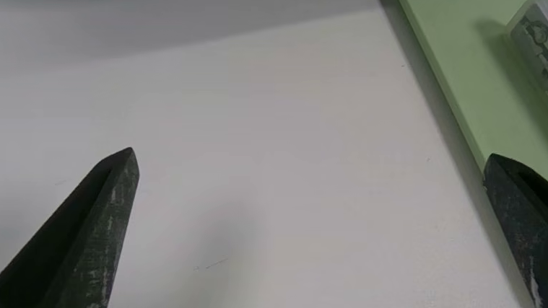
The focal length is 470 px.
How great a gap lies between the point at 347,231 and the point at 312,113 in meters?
0.070

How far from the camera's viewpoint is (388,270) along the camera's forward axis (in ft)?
0.747

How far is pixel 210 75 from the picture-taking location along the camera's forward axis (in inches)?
10.59

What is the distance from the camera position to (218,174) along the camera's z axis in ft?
0.797

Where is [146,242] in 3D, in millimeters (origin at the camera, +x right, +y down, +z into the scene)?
(-62, 43, 224)

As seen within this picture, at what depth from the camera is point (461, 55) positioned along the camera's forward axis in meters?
0.286

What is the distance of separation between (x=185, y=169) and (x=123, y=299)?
7.1 centimetres

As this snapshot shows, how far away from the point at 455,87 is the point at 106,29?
0.680 ft

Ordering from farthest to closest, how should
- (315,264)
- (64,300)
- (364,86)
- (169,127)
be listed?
(364,86)
(169,127)
(315,264)
(64,300)

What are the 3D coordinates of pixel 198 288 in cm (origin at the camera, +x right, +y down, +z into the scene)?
(-3.6, 6.4, 21.7)

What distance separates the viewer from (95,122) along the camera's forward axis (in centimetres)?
25.0

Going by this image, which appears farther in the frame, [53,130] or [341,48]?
[341,48]

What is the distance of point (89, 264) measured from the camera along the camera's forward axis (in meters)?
0.087

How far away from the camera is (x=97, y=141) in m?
0.246

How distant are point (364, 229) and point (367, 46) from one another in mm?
116

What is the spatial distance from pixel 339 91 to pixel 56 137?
0.514 ft

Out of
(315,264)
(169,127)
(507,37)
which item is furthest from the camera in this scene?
(507,37)

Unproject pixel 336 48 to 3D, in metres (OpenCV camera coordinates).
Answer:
(0.037, -0.063, 0.284)

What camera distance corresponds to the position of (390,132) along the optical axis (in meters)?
0.262

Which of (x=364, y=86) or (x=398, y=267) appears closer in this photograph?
(x=398, y=267)

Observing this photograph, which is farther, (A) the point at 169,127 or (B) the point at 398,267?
(A) the point at 169,127

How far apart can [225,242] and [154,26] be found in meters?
0.139

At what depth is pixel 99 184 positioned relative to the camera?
0.345 ft
